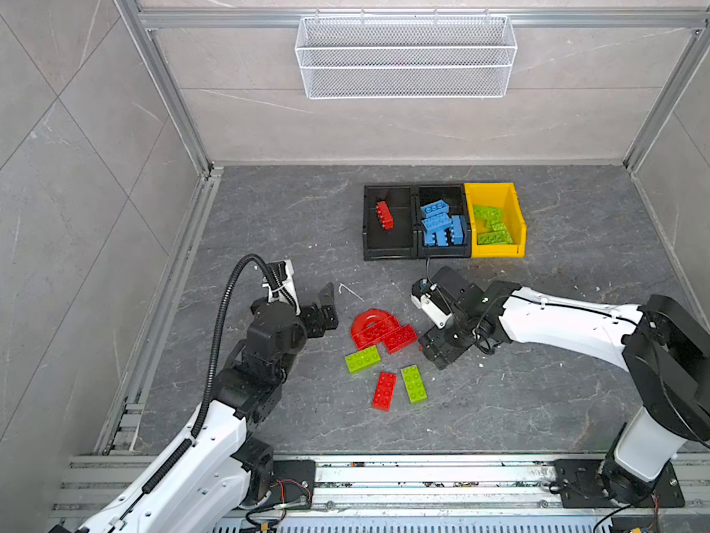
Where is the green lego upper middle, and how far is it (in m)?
(496, 234), 1.055 m
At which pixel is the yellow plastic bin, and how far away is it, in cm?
(497, 219), 110.6 cm
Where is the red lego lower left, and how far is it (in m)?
(385, 389), 0.837 m
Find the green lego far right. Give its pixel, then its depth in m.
(489, 216), 1.094 m
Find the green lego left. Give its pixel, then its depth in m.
(364, 358), 0.874 m
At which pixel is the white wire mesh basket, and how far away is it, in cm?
(330, 65), 95.6 cm
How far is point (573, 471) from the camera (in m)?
0.761
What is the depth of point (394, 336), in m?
0.902
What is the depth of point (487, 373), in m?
0.875
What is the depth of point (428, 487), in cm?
76.2
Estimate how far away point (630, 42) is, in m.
1.003
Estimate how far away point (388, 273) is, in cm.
101.8
